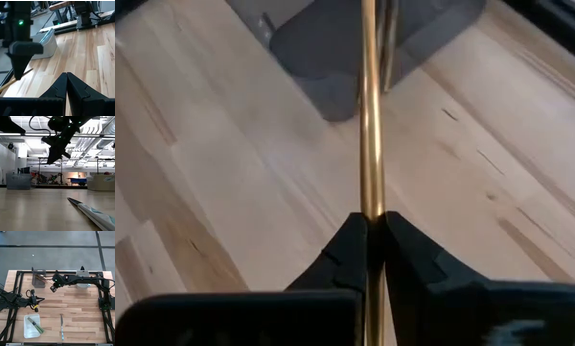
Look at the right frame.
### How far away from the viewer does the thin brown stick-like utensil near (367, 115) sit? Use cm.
12.3 centimeters

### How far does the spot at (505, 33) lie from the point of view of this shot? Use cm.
26.3 centimeters

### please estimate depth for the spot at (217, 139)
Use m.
0.281 meters

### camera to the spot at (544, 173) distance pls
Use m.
0.229 meters

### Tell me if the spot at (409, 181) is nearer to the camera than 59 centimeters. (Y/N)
Y

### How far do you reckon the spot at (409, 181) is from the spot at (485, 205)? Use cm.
5.8 centimeters

